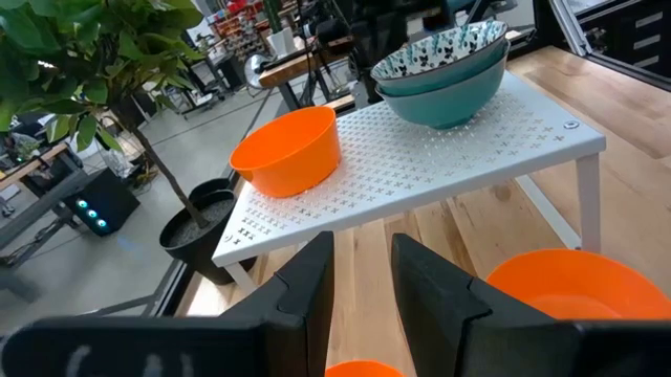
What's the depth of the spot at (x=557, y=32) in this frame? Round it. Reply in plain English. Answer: It's roughly 0.7 meters from the lens.
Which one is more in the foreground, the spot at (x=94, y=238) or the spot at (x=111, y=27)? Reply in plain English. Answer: Pretty sure it's the spot at (x=111, y=27).
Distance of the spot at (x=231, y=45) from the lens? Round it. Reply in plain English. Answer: Maybe 5.2 meters.
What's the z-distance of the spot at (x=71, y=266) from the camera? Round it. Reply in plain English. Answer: About 3.0 meters.
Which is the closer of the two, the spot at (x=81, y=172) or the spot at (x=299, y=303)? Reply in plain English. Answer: The spot at (x=299, y=303) is in front.
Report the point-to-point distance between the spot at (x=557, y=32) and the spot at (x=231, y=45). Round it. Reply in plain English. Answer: About 5.4 meters apart.
